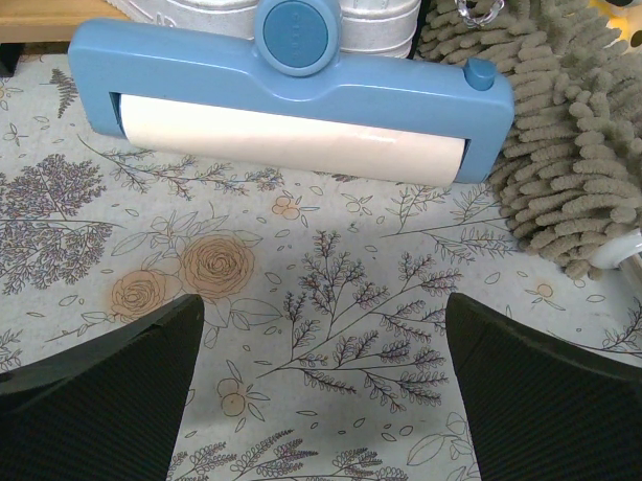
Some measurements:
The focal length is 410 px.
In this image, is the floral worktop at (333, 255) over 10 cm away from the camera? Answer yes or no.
Yes

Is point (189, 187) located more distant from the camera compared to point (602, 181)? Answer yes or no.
Yes

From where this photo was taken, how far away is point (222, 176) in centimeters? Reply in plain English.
The camera is 24.9 cm from point (222, 176).

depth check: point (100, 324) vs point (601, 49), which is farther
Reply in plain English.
I think point (601, 49).

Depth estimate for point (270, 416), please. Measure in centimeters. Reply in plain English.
Estimated at 18.6 cm.

